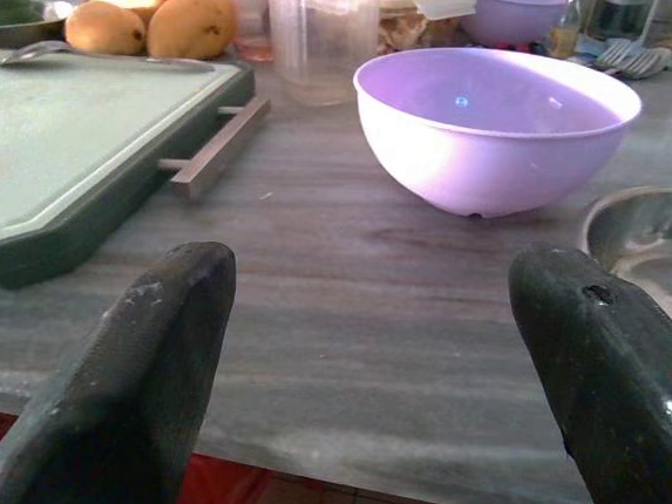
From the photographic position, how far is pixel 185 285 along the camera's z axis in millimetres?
76

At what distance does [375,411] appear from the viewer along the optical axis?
0.512ft

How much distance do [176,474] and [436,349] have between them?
12.2 cm

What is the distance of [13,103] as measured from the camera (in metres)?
0.331

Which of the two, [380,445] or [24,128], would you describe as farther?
[24,128]

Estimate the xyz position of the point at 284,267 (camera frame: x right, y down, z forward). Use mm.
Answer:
(-23, 7, 215)

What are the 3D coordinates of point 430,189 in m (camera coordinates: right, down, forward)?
(0.045, -0.030, 0.221)

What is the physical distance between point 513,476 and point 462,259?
0.331 ft

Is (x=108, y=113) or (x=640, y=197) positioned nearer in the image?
(x=640, y=197)

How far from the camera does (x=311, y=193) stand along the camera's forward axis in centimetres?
26.6

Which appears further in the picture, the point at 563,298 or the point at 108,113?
the point at 108,113

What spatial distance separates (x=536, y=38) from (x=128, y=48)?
411mm

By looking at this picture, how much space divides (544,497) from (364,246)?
12.5cm

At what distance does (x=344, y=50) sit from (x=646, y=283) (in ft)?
0.880

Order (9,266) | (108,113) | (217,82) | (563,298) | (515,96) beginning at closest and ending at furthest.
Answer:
1. (563,298)
2. (9,266)
3. (515,96)
4. (108,113)
5. (217,82)

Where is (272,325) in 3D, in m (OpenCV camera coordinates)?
(-0.025, 0.029, 0.187)

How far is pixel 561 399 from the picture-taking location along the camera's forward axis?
81 millimetres

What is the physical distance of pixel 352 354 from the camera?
0.574ft

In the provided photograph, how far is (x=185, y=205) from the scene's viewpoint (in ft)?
0.840

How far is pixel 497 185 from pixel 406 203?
6.2 centimetres

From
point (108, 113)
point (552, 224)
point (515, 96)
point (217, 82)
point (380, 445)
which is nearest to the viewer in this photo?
point (380, 445)

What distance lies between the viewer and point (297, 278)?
0.209 metres

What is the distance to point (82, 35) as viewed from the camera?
0.436 meters
